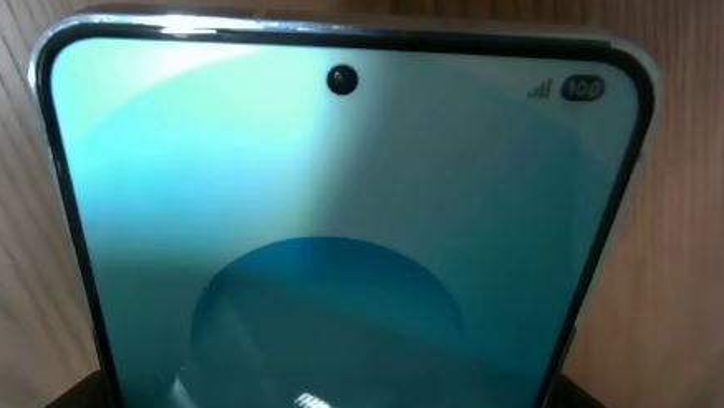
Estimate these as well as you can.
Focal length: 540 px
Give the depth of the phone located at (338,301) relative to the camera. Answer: 7.8cm
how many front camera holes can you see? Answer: There is one front camera hole.
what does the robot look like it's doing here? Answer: It seems to be handling or holding a smartphone over a wooden surface.
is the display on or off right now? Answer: The display is on.
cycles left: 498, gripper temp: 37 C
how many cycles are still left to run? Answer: There are 498 cycles left.
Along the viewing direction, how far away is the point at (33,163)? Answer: 19.0cm
